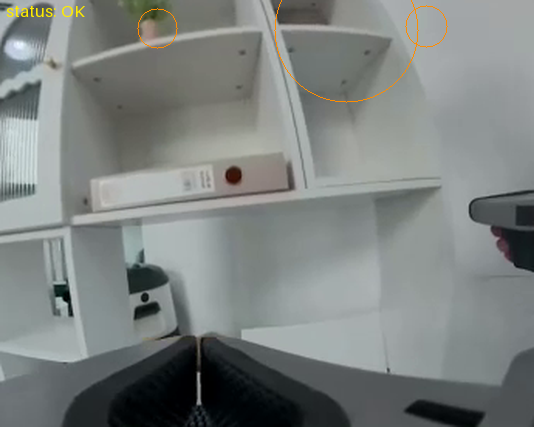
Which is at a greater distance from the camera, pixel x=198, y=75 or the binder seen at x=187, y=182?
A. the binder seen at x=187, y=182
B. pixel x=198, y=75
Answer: B
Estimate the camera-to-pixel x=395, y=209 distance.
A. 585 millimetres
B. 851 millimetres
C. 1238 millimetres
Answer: A
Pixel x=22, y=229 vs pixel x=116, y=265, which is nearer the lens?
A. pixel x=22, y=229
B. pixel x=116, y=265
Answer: A
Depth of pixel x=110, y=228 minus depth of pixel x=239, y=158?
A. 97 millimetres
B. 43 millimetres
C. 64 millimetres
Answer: A
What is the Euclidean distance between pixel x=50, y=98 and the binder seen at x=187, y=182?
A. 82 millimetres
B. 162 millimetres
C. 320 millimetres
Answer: C
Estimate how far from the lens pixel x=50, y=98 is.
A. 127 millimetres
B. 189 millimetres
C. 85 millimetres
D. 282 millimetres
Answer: D
